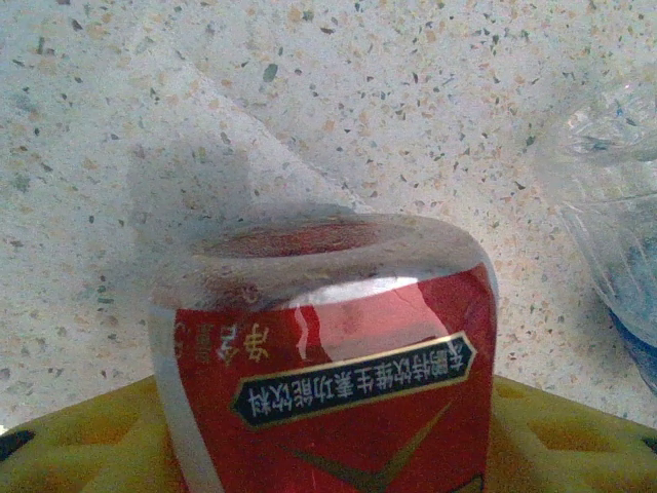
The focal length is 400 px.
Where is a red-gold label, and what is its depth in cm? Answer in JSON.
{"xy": [361, 394], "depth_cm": 5.8}
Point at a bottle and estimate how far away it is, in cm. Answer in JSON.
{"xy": [322, 344], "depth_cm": 5.6}
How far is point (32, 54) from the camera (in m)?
0.094
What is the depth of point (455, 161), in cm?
13.4
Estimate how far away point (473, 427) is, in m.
0.067
